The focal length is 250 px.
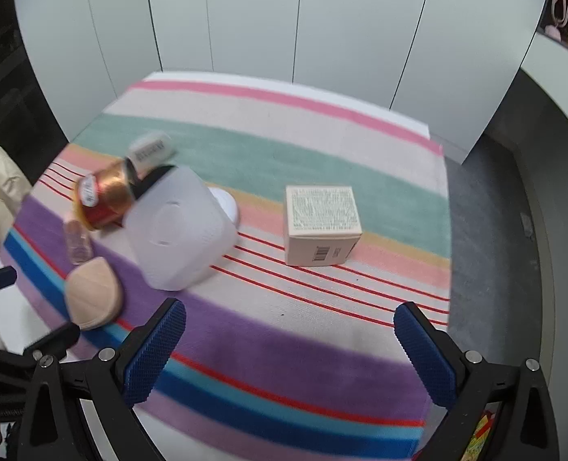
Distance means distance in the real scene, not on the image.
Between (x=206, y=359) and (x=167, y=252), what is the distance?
0.085 metres

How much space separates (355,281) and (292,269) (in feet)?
0.177

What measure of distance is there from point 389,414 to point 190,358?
162 millimetres

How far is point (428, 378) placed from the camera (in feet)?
0.221

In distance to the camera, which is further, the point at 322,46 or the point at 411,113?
the point at 411,113

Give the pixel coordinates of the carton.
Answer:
[321, 224]

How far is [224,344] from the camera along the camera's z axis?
0.171 meters

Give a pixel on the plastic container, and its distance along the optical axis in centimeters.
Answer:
[183, 234], 17.2 centimeters

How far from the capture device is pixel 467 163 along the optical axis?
3.238 ft

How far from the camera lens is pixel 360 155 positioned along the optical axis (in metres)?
0.277

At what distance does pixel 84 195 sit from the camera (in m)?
0.172

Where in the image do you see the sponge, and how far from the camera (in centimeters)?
(92,295), 16.2 centimeters

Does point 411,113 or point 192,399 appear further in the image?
point 411,113

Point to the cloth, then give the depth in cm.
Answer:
[328,145], 28.2 cm

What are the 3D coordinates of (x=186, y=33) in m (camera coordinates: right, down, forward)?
(-0.530, -1.055, 0.952)

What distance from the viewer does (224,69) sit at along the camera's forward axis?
110.3 centimetres

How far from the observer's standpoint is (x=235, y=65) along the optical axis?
106.4cm

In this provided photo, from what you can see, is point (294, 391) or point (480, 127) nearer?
point (294, 391)

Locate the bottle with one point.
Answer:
[78, 246]

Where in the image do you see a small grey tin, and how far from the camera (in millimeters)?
[153, 149], 241 millimeters

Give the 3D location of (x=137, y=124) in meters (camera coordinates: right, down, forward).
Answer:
(-0.217, -0.156, 0.299)

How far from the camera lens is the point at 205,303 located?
7.31 inches

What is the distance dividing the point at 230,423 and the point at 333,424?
7.6 centimetres
